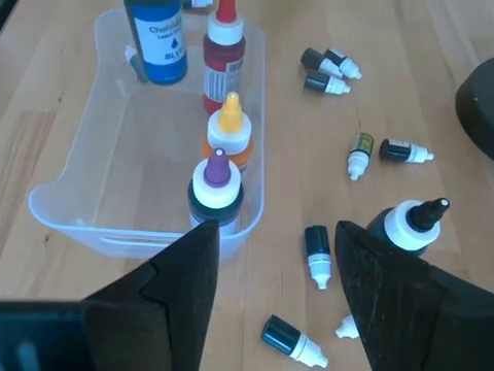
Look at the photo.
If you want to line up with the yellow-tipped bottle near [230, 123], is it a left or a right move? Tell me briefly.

I'd say left.

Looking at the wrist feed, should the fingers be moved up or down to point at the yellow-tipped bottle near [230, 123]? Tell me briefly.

Head up to aim at the yellow-tipped bottle near [230, 123].

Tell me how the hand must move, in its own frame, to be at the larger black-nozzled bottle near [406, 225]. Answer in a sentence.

You'd move 8.1 centimeters to the right, 3.2 centimeters down and 7.5 centimeters forward.

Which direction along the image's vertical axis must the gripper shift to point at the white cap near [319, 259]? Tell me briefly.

Down, toward the white cap near [319, 259].

